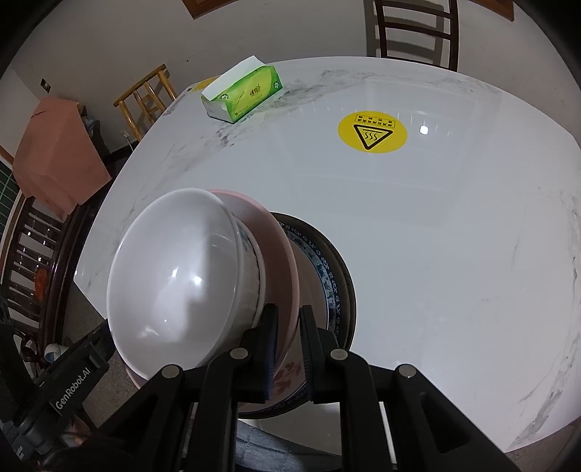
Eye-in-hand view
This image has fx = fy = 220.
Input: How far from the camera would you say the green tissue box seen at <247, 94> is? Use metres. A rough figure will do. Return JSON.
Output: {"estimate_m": 0.32}
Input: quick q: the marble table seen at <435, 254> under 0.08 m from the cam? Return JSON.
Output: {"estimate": false}
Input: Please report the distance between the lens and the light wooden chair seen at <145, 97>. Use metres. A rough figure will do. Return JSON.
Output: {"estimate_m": 0.91}
